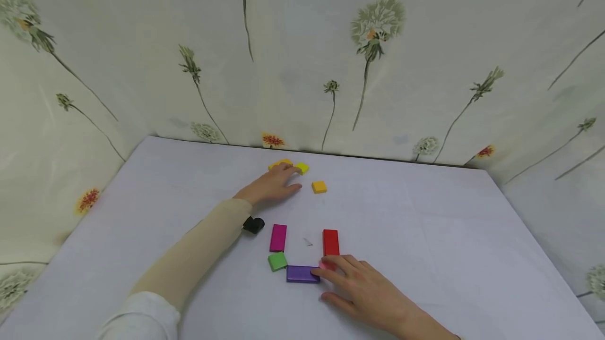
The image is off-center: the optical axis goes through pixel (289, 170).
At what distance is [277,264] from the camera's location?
442 millimetres

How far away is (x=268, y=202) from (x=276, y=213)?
0.105ft

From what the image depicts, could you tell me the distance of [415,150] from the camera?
2.182 ft

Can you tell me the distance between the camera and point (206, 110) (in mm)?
562

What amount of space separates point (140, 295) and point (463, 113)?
2.381 feet

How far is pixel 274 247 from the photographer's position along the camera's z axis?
46.7 centimetres

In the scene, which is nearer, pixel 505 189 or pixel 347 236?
pixel 347 236

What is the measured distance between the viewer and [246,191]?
47.4 cm

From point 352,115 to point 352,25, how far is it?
0.673 feet

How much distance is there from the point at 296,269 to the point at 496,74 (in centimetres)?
58.3

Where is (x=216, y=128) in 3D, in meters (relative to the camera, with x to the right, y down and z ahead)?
(-0.193, -0.122, 0.615)

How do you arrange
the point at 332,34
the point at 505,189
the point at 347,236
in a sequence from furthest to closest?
the point at 505,189, the point at 347,236, the point at 332,34

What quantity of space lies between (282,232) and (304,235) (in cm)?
4.7

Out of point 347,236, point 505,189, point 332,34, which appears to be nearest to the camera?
point 332,34

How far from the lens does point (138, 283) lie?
0.313m

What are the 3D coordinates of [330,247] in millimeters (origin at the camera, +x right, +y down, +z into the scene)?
(81, 171, 472)

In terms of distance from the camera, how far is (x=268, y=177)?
0.510m

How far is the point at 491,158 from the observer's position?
2.250 feet

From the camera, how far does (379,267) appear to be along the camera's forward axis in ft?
1.533

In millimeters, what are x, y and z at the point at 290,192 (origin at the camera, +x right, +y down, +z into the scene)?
(0, 56, 539)

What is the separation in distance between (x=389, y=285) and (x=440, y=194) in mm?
362
